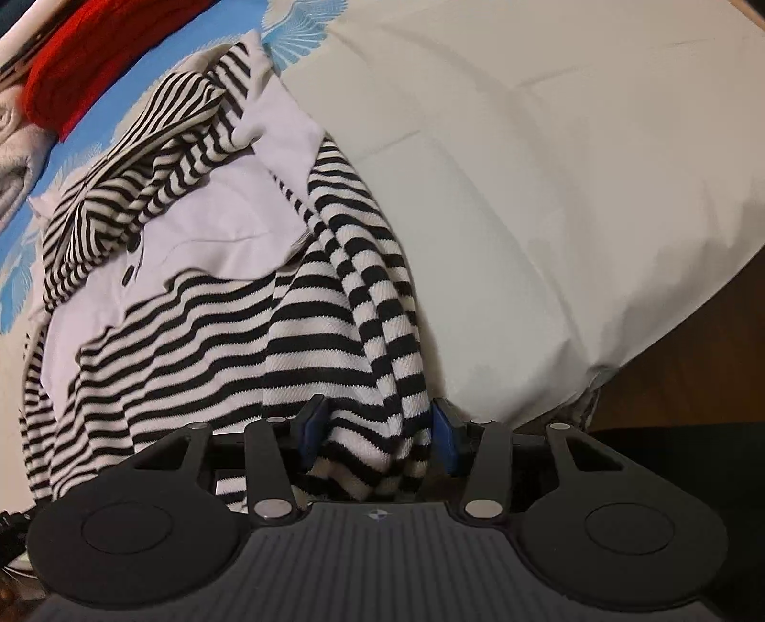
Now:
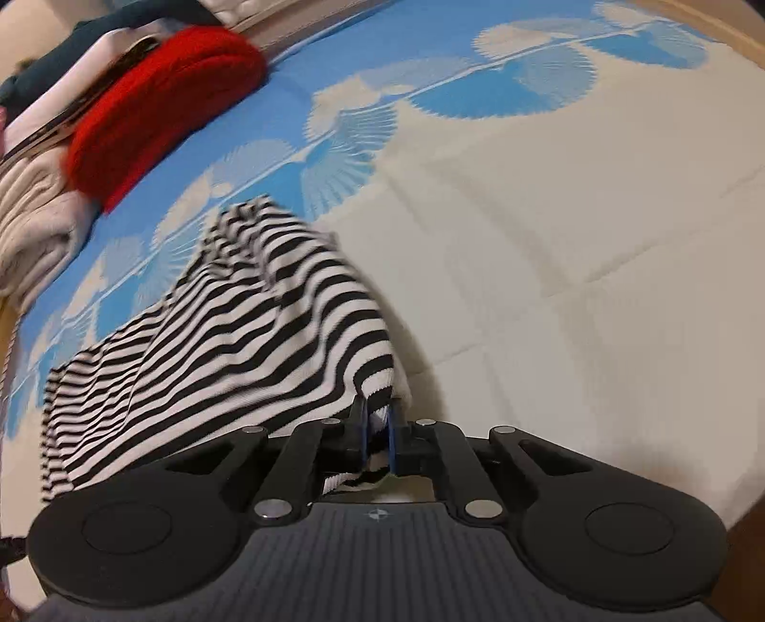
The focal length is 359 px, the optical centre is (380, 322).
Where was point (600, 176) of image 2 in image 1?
[529, 28]
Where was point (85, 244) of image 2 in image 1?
[43, 172]
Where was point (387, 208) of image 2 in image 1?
[340, 56]
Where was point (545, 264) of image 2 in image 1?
[481, 76]
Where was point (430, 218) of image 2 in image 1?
[379, 58]
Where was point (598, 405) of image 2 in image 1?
[540, 160]
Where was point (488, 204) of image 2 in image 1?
[429, 45]
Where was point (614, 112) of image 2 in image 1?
out of view
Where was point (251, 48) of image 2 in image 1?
out of view
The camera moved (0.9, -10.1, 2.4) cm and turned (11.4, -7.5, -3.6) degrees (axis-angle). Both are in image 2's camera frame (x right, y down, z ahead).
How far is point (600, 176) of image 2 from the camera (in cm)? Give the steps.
In image 1: (529, 28)
Lens distortion: too large to triangulate
Depth by eye ≈ 23.6 cm
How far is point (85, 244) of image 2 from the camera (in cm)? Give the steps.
In image 1: (43, 172)
Lens distortion: too large to triangulate
Depth by eye ≈ 71.8 cm
